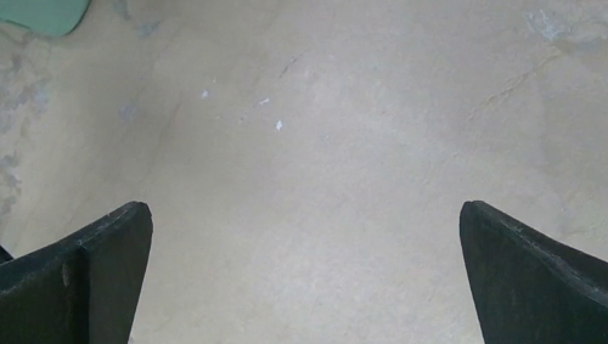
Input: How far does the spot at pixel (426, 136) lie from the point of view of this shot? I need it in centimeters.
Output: approximately 33.2 centimeters
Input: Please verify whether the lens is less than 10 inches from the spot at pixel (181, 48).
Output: nope
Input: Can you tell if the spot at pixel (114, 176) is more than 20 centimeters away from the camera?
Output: yep
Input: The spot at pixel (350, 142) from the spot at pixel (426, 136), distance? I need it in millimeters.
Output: approximately 51 millimeters
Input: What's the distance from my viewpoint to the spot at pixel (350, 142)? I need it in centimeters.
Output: approximately 35.4 centimeters
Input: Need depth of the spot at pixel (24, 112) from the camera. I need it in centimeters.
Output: approximately 50.6 centimeters
